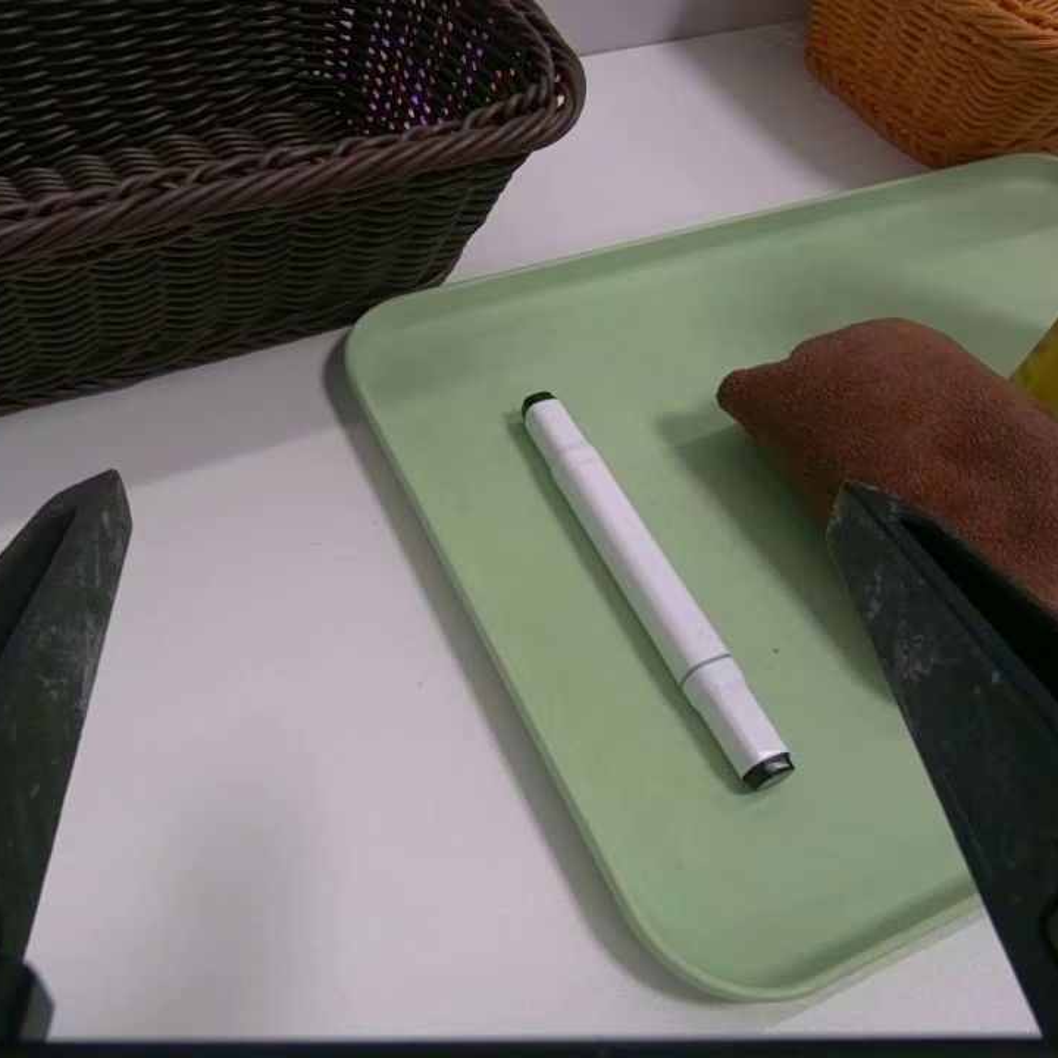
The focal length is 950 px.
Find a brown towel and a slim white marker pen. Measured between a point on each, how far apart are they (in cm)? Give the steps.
Brown towel: at (883, 413), depth ≈ 28.8 cm
Slim white marker pen: at (707, 673), depth ≈ 27.4 cm
Offset in the image plane ≈ 9.7 cm
Depth offset = 28.8 - 27.4 = 1.4 cm
Total distance = √(offset in the image plane² + depth offset²) = √(9.7² + 1.4²) = 9.8 cm
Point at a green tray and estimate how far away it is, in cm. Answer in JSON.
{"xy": [779, 883], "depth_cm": 25.3}
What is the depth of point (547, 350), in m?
0.369
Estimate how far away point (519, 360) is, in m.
0.365
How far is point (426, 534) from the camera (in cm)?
30.9
